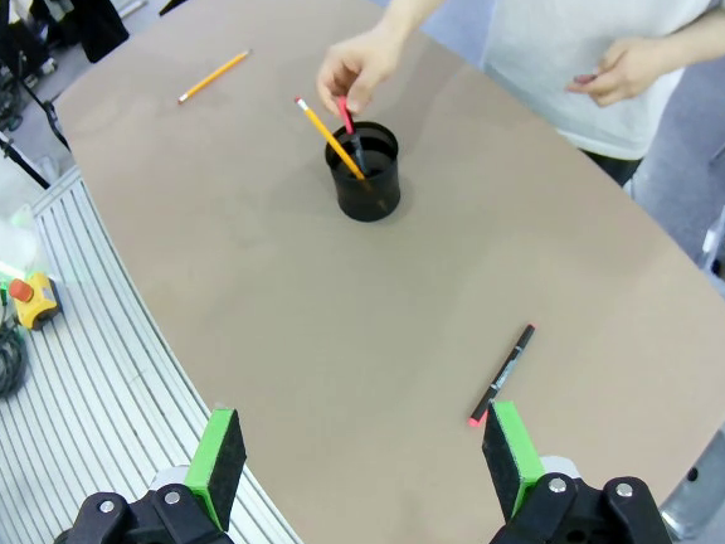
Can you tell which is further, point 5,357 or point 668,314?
point 5,357

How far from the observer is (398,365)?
506 millimetres

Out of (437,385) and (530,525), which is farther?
(437,385)

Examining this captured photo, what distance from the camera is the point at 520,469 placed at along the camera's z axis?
9.7 centimetres

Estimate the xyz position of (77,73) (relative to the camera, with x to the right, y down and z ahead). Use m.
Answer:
(-1.645, -1.167, 2.118)

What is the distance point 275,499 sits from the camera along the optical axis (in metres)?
0.463

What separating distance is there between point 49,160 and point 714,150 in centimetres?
315.7

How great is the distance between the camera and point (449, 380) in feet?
1.622

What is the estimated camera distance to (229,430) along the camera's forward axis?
4.98 inches

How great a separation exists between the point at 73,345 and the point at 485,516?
28.20 inches

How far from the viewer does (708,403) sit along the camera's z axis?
0.441m

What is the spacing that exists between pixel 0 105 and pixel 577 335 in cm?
328.9

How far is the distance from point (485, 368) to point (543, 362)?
6.9 centimetres

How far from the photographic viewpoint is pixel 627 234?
53.5cm

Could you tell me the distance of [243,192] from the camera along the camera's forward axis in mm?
615

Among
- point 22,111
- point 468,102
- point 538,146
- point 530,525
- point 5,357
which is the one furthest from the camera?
point 22,111

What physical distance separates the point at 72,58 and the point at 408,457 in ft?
9.691

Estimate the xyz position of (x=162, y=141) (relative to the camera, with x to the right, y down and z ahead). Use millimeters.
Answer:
(-320, -212, 670)

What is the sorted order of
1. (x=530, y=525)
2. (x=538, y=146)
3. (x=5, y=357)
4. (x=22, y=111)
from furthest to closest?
(x=22, y=111)
(x=5, y=357)
(x=538, y=146)
(x=530, y=525)

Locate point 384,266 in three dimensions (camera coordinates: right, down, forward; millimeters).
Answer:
(27, -7, 553)

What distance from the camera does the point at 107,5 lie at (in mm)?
1445

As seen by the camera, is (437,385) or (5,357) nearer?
(437,385)

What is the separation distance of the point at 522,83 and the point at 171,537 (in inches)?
31.29
